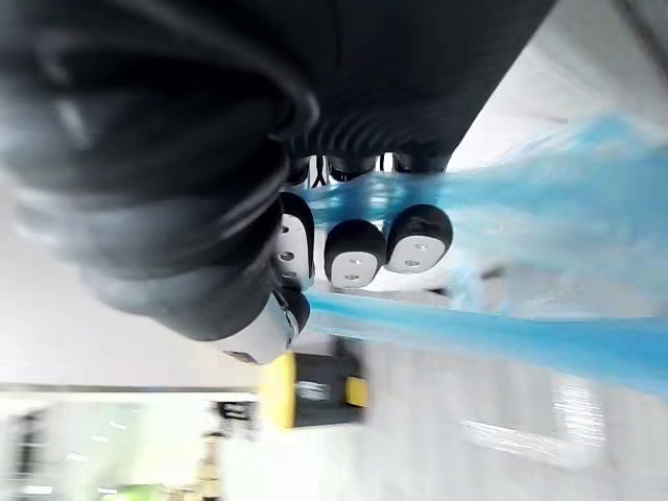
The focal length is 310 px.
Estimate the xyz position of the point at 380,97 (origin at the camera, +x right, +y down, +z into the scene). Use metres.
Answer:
(0.011, -0.033, 0.063)

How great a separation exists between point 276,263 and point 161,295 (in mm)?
48

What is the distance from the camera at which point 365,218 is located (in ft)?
0.39

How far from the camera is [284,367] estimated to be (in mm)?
1322

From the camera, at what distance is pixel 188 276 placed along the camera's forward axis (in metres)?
0.06

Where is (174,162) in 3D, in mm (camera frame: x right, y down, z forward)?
(-22, -15, 47)

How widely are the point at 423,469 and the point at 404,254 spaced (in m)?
1.16

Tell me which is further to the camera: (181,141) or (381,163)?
(381,163)

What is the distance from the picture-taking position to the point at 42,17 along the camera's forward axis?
3.2cm

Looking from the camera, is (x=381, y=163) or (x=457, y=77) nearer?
(x=457, y=77)

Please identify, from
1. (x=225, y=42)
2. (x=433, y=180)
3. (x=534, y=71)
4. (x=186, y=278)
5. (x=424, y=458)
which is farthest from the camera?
(x=424, y=458)

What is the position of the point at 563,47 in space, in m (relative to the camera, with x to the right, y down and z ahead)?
(0.243, -0.221, 0.317)

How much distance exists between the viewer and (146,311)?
65 millimetres

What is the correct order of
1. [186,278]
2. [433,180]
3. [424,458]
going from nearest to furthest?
1. [186,278]
2. [433,180]
3. [424,458]

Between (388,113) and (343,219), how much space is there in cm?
5.3

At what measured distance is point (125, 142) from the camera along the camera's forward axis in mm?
43

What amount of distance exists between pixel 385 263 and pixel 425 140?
52 millimetres

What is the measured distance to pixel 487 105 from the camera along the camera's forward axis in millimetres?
406

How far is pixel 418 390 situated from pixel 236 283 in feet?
3.78

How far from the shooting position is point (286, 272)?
0.11m

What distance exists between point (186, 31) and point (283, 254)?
2.89 inches

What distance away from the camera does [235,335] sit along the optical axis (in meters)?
0.09

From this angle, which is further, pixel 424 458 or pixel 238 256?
pixel 424 458
